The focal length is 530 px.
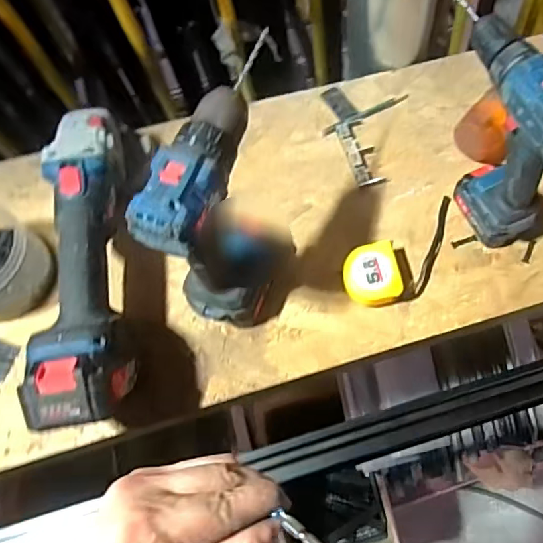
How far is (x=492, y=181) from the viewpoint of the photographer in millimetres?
573

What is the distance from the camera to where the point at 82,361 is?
1.623 feet

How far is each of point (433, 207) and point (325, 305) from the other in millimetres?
183

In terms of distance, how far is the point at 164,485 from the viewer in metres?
0.285

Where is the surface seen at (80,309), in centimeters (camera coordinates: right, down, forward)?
(-17.5, 3.8, 54.4)

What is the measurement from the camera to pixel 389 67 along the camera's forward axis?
725 mm

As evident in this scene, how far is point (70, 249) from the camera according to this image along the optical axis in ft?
1.864

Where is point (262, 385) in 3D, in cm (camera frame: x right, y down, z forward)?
(-0.6, 12.5, 58.2)

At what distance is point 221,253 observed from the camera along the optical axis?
539 mm

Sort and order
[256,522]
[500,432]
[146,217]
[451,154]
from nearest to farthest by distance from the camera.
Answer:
[256,522] → [146,217] → [451,154] → [500,432]

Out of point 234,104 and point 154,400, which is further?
point 154,400

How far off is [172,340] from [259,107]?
0.340 m

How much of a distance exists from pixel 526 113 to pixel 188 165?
290 mm

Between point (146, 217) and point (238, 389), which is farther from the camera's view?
point (238, 389)

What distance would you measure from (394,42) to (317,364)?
1.438 feet

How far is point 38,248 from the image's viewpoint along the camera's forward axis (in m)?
0.651

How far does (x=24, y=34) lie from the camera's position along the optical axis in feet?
2.718

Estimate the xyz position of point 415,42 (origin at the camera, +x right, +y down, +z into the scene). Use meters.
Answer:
(0.195, -0.304, 0.699)

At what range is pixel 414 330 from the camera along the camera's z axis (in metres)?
0.573

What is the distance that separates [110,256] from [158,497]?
1.359 ft

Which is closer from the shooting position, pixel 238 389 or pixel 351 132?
pixel 238 389

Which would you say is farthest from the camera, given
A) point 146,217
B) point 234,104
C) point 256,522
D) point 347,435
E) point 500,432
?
point 500,432

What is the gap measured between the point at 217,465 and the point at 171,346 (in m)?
0.302
